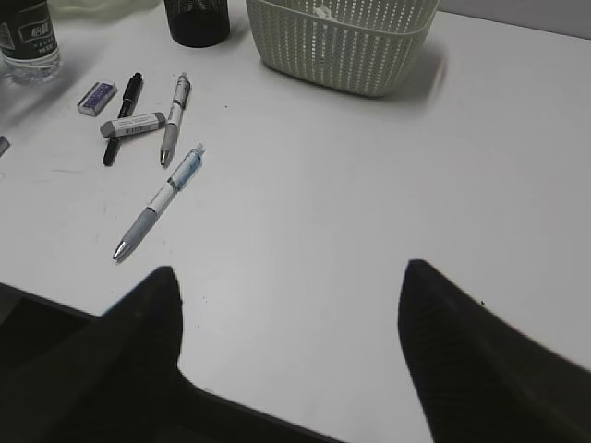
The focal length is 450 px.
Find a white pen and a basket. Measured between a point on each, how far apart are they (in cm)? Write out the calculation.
White pen: at (183, 87), depth ≈ 50.6 cm
Basket: at (357, 46), depth ≈ 46.3 cm
Difference across the image ≈ 19.1 cm
Depth difference = 50.6 − 46.3 = 4.3 cm
Straight-line distance = √(difference across the image² + depth difference²) = √(19.1² + 4.3²) = 19.6 cm
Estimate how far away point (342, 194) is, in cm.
42.6
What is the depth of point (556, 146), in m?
0.474
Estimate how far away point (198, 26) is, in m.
0.552
